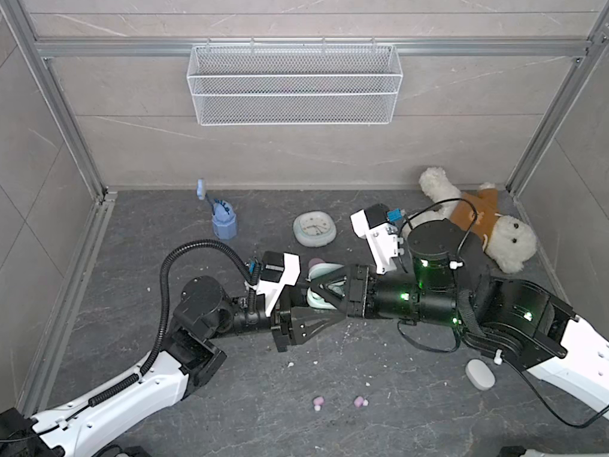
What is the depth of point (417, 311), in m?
0.505
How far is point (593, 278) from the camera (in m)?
0.987
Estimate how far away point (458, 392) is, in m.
0.872
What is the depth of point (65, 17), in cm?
89.7
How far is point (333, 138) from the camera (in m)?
1.145
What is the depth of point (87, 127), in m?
1.119
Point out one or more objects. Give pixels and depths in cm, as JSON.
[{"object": "white earbud case", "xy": [477, 375], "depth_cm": 86.4}]
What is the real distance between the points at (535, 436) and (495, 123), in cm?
71.9
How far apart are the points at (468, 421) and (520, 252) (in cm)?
42.1
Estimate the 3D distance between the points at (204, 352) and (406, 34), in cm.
76.0
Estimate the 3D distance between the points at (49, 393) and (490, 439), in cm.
86.6
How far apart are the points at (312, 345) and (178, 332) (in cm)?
39.2
